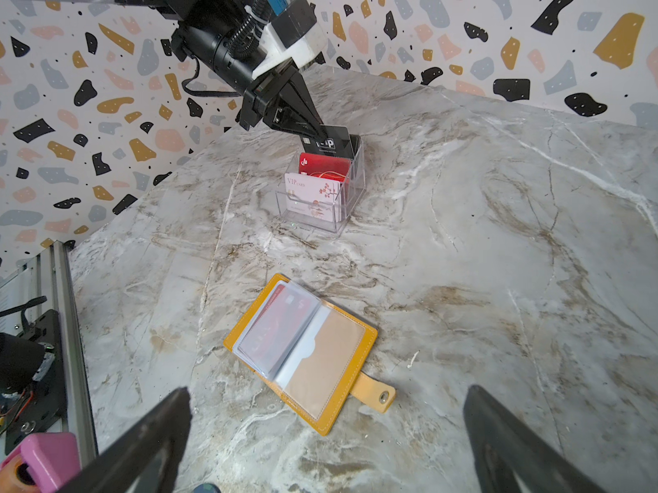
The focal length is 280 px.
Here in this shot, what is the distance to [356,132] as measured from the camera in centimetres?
50.0

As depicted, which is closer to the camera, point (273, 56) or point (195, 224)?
point (273, 56)

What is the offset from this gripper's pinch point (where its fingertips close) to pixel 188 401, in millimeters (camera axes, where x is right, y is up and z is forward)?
(-46, 0, -1)

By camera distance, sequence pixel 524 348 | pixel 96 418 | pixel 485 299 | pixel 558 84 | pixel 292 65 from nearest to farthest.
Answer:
1. pixel 524 348
2. pixel 485 299
3. pixel 292 65
4. pixel 96 418
5. pixel 558 84

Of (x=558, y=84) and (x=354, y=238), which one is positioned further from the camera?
(x=558, y=84)

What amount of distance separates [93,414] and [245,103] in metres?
0.40

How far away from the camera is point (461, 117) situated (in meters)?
0.44

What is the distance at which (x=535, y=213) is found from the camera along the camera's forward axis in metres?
0.32

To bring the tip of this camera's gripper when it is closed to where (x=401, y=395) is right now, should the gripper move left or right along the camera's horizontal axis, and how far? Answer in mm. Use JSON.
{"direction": "right", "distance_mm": 68}

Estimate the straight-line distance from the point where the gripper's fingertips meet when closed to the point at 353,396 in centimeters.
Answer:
19.4

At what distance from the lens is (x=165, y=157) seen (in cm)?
65.8

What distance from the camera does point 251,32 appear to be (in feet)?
0.95

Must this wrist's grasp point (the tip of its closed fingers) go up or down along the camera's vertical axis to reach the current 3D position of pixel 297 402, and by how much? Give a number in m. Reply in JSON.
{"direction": "down", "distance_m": 0.093}

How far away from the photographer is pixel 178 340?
36.1 centimetres

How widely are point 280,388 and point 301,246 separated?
0.17m

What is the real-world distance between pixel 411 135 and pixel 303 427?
41.3 centimetres

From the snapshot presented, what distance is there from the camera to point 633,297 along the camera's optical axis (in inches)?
9.71

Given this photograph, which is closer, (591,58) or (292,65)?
(292,65)

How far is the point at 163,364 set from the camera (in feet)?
1.14

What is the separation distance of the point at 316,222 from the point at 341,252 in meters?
0.06

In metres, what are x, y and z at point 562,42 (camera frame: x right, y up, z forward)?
(0.308, 0.252, 0.363)

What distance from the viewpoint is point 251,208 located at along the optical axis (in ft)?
1.53

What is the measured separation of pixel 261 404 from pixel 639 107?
563 mm

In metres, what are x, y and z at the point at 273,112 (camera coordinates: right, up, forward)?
(-0.070, 0.159, 0.349)

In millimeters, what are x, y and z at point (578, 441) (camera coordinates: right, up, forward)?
(185, -136, 208)

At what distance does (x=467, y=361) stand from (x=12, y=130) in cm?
78.7

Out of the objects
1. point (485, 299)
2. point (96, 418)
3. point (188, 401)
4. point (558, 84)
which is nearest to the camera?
point (188, 401)
